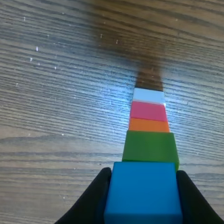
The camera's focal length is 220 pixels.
- How much further away from here is point (19, 203) than point (106, 212)? A rough figure will do.
- 20 cm.
- From where the camera sits, does point (119, 104) lie nearer than point (175, 205)?
- No.
- Could you estimate how far point (158, 177) is from the camera? A rough figure will do.
- 8 cm.
- is point (140, 71) further away than 30 cm from cam
- No.
- Can you estimate how far point (26, 223) is from point (175, 205)? A rough figure will do.
- 27 cm.
